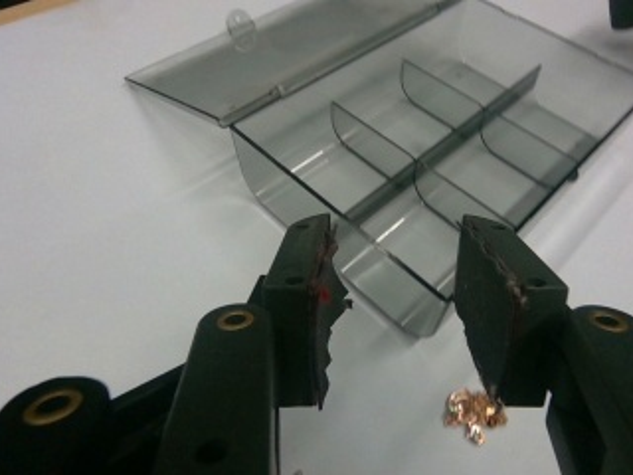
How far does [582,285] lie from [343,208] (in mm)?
122

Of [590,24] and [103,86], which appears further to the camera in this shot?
[590,24]

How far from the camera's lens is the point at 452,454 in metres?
0.155

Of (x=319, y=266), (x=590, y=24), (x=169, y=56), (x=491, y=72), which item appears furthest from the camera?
(x=590, y=24)

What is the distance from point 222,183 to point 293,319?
0.171 metres

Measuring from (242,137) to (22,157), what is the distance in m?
0.141

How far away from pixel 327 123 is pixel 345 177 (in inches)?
1.34

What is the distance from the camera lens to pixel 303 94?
8.38 inches

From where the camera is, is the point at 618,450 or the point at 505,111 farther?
the point at 505,111

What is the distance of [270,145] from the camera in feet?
0.721

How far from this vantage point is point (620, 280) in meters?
0.193

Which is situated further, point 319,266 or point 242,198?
point 242,198

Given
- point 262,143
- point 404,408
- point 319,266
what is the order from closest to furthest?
1. point 319,266
2. point 404,408
3. point 262,143

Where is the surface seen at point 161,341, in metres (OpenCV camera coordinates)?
(-0.064, 0.043, 0.185)

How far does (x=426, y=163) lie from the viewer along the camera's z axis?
0.727ft

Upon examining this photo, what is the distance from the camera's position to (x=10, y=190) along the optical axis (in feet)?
0.771

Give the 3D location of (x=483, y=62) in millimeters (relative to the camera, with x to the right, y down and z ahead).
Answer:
(112, -118, 279)

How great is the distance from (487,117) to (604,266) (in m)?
0.099

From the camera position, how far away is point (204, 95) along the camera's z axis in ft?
0.906

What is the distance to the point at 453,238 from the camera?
0.208 metres

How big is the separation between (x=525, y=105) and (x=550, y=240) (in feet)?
0.333

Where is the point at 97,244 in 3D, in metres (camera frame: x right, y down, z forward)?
(-0.103, 0.003, 0.214)

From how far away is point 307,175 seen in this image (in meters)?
0.234
